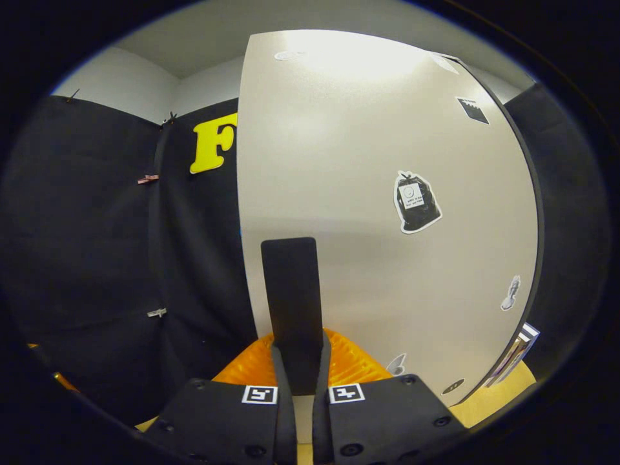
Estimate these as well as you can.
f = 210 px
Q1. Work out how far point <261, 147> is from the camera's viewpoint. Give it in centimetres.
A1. Around 14.6 centimetres.

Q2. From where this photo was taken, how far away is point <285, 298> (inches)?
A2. Around 4.6 inches.

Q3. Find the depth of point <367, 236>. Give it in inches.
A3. Around 5.8 inches.

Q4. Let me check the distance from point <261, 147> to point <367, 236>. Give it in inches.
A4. Around 4.4 inches.

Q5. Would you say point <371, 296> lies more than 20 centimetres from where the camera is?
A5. No.

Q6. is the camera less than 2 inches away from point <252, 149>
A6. No.

